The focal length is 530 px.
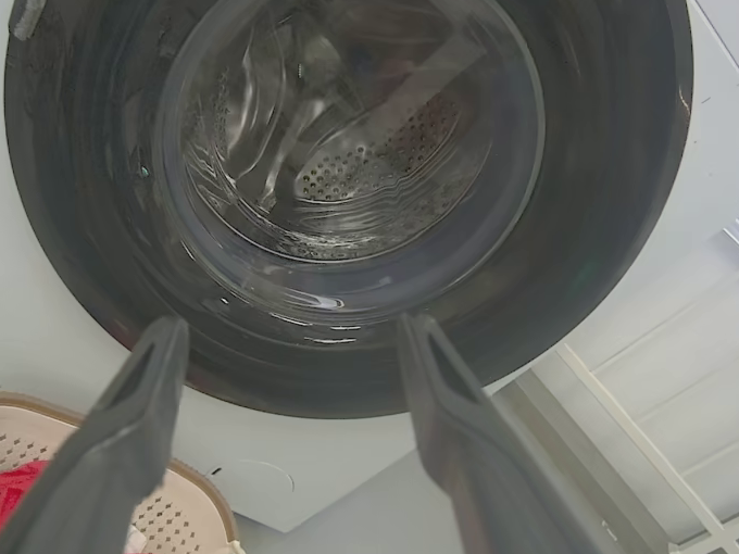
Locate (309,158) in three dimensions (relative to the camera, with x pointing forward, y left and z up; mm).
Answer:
(468, 55, 104)

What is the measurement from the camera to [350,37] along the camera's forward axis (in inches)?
15.98

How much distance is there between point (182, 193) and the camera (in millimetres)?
452

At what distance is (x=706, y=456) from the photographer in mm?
1768

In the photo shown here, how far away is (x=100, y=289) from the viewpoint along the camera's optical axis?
427 millimetres

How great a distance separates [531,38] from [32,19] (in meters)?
0.33

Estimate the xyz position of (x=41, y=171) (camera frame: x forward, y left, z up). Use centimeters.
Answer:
(36.7, 24.1, 7.8)

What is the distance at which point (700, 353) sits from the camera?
1743 mm

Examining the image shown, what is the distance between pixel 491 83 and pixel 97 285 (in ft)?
1.16

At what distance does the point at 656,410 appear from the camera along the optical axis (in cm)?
182.2

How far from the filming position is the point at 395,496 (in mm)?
1007

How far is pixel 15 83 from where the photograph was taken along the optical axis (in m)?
0.33

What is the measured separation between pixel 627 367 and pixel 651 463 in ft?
1.10

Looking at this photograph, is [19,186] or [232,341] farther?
[232,341]

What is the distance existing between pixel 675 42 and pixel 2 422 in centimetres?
60.1

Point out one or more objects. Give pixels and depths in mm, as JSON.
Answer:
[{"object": "door", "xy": [601, 137], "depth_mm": 407}]

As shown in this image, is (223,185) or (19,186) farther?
(223,185)
